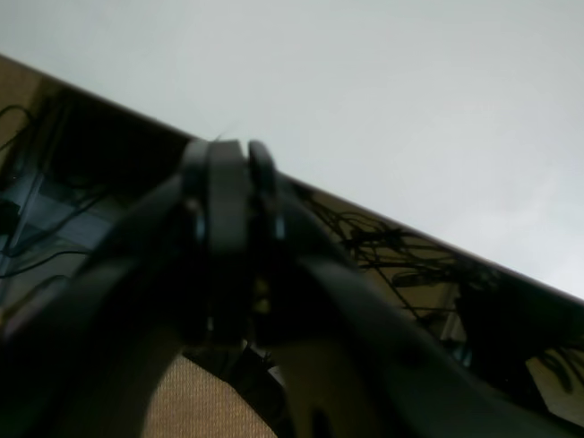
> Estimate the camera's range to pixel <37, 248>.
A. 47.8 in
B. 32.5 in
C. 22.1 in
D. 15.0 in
B
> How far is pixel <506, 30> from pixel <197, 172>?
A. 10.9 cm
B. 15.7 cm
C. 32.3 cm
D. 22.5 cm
B
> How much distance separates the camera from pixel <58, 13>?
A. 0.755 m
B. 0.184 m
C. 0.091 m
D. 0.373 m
B
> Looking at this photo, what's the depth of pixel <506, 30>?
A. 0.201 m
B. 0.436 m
A
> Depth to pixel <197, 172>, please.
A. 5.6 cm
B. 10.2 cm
B
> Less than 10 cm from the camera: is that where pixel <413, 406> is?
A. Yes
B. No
A
